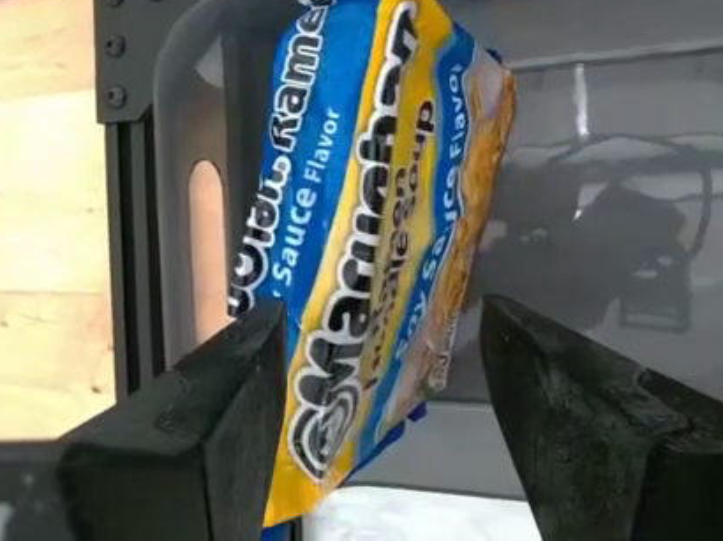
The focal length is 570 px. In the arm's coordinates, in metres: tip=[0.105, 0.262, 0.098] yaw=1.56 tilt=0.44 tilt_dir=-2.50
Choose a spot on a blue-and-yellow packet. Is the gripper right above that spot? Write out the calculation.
Blue-and-yellow packet: at (365, 208)
Spot straight below the gripper: (408, 309)
Error right in the image ≈ -0.005 m
Error up in the image ≈ 0.023 m
Image right, in the arm's axes = (cos(yaw), sin(yaw)) = (cos(1.56), sin(1.56)) = (0.011, 1.000)
Image up, in the arm's axes = (-sin(yaw), cos(yaw)) = (-1.000, 0.011)
Move = error right · image right + error up · image up = -0.005 · (0.011, 1.000) + 0.023 · (-1.000, 0.011) = (-0.023, -0.005) m
Target = tip + move = (0.105, 0.262) + (-0.023, -0.005) = (0.082, 0.257) m
Distance to move = √((-0.023)² + (-0.005)²) = 0.024 m
Lined up (within 0.02 m)? 0.024 ≥ 0.02, so no
